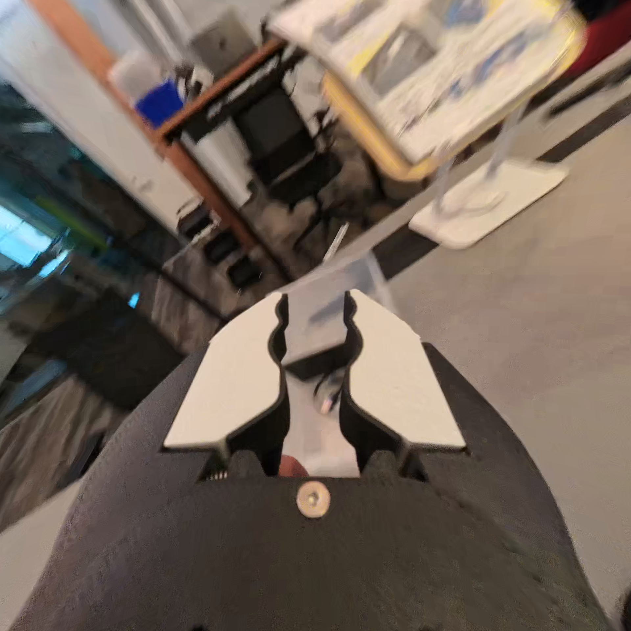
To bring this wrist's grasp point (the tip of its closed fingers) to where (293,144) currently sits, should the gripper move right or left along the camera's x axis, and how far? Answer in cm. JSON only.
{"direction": "left", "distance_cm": 16.0}

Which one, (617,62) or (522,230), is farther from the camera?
(617,62)

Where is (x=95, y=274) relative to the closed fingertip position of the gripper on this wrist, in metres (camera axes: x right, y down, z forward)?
(-2.502, -0.450, 2.863)

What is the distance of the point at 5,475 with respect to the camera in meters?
2.447

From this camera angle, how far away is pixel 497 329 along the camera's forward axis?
0.365 metres

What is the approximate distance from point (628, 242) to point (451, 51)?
14.43 inches

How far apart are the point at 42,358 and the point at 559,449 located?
5.523 metres

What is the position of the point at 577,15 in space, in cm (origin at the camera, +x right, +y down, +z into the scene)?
(181.8, -208.1, 183.9)

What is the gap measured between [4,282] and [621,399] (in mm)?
5998

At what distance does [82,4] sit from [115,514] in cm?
416.2

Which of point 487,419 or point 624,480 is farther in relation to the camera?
point 624,480

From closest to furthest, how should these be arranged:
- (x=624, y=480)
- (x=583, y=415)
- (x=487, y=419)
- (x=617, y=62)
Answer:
1. (x=487, y=419)
2. (x=624, y=480)
3. (x=583, y=415)
4. (x=617, y=62)

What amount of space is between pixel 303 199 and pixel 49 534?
5.963ft

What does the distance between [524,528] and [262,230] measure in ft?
10.423

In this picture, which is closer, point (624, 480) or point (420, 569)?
point (420, 569)

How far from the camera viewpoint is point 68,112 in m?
2.721

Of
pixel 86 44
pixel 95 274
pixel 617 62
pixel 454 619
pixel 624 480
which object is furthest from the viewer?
pixel 95 274

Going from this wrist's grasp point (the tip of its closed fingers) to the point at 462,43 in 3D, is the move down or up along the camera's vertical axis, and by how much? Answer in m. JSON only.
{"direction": "up", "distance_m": 0.391}

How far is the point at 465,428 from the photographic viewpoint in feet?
0.214

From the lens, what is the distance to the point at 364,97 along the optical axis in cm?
40.0

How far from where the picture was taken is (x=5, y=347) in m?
3.813

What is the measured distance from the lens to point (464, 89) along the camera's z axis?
0.389 m

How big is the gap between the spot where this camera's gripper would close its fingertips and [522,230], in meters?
0.473

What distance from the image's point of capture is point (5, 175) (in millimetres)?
3845

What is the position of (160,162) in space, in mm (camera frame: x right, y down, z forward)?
(-1876, -1852, 3211)

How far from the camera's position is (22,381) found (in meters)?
3.708

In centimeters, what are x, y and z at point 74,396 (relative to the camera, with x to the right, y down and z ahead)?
(-250.5, 84.3, 275.5)
